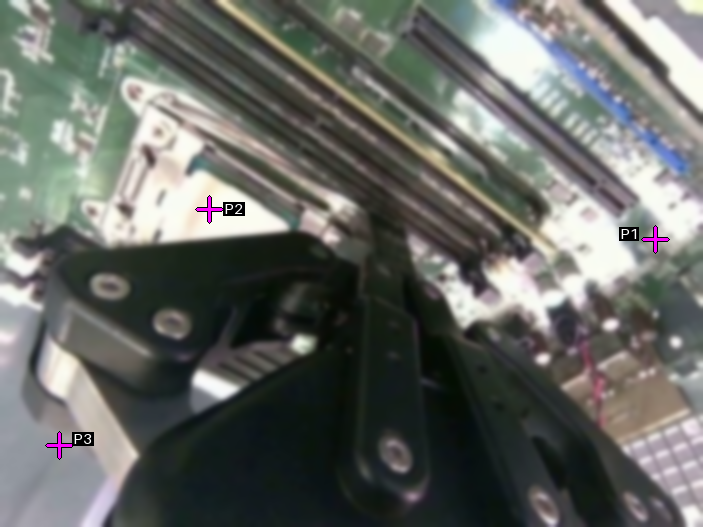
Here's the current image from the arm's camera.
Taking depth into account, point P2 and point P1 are 16 cm apart.
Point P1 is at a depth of 15 cm.
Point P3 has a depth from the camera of 17 cm.
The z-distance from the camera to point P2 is 16 cm.
